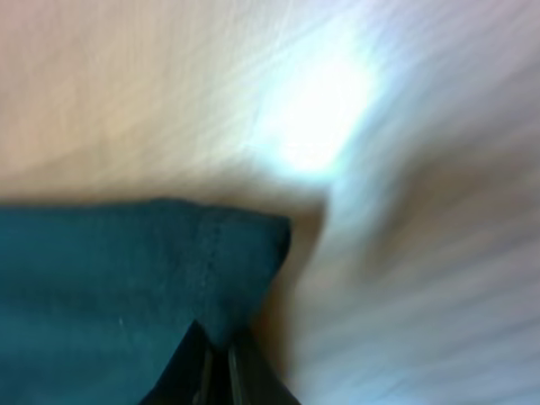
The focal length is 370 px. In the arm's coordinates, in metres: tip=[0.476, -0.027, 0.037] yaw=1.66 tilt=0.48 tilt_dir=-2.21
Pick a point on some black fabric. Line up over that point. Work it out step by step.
Black fabric: at (34, 304)
Spot straight below the gripper: (263, 282)
Error right in the image ≈ -0.119 m
Error up in the image ≈ -0.029 m
Image right, in the arm's axes = (cos(yaw), sin(yaw)) = (cos(1.66), sin(1.66)) = (-0.089, 0.996)
Image up, in the arm's axes = (-sin(yaw), cos(yaw)) = (-0.996, -0.089)
Move = error right × image right + error up × image up = -0.119 × (-0.089, 0.996) + (-0.029) × (-0.996, -0.089) = (0.039, -0.116) m
New position = tip + move = (0.476, -0.027) + (0.039, -0.116) = (0.515, -0.143) m
Length of the move = √(0.039² + (-0.116)²) = 0.122 m
Lined up before the move (within 0.02 m)? 0.122 ≥ 0.02, so no
